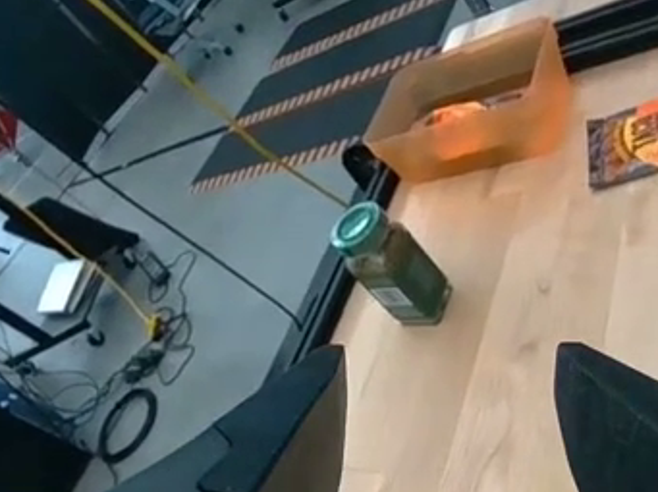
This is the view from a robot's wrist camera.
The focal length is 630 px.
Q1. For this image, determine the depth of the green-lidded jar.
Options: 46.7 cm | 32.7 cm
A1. 46.7 cm

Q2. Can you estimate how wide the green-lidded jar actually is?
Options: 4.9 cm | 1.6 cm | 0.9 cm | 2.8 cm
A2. 4.9 cm

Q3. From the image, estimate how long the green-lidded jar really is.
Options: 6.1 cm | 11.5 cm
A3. 11.5 cm

